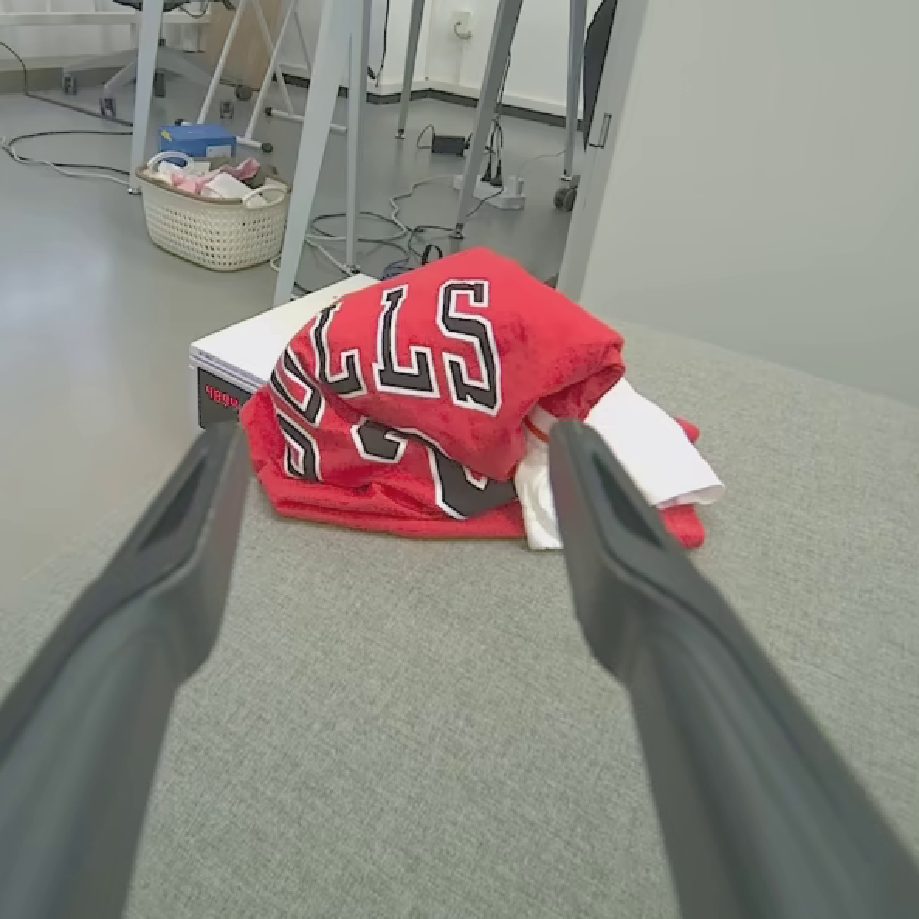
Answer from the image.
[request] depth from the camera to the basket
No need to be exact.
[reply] Approx. 141cm
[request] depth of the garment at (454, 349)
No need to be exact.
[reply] Approx. 31cm
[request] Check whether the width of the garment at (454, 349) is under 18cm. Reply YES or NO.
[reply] YES
